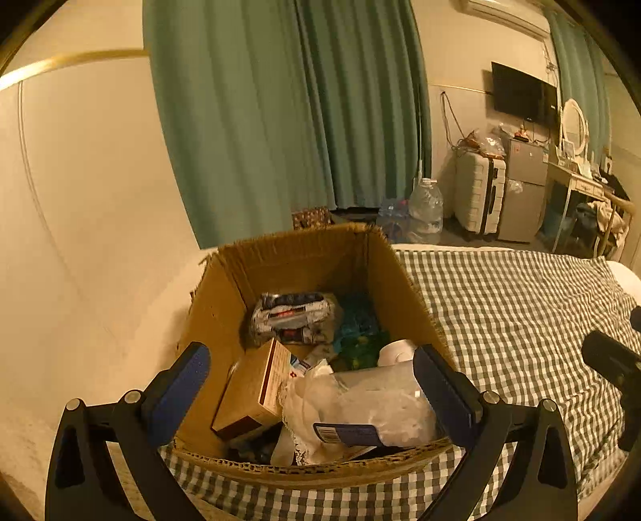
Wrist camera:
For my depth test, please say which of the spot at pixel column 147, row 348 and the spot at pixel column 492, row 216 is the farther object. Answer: spot at pixel column 492, row 216
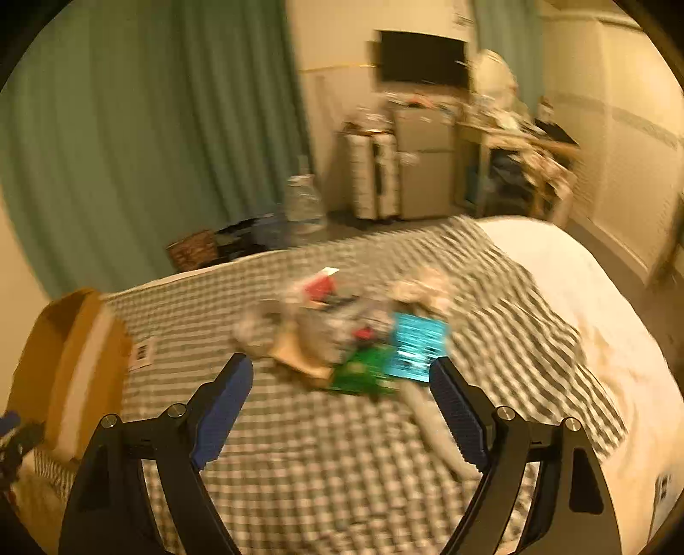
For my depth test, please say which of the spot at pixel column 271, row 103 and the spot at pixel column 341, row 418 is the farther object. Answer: spot at pixel column 271, row 103
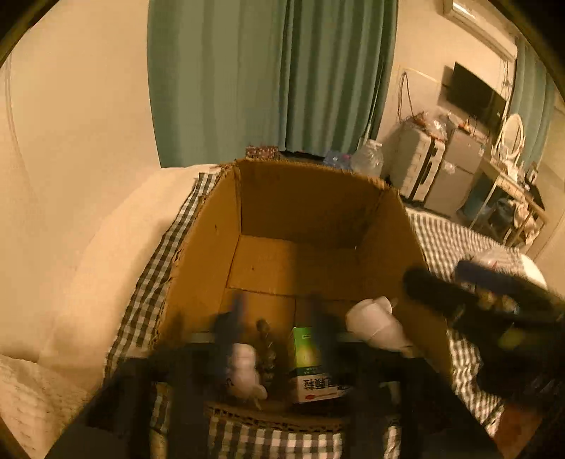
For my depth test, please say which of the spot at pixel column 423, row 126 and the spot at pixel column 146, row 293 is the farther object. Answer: spot at pixel column 423, row 126
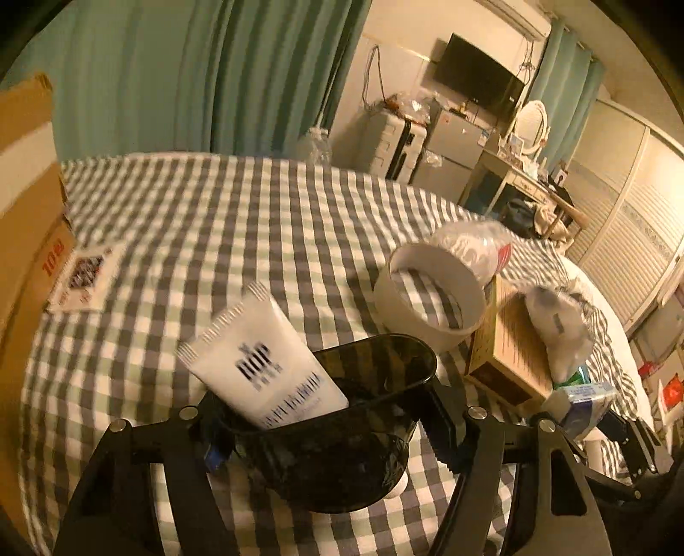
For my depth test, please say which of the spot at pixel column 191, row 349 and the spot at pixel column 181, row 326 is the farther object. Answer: spot at pixel column 181, row 326
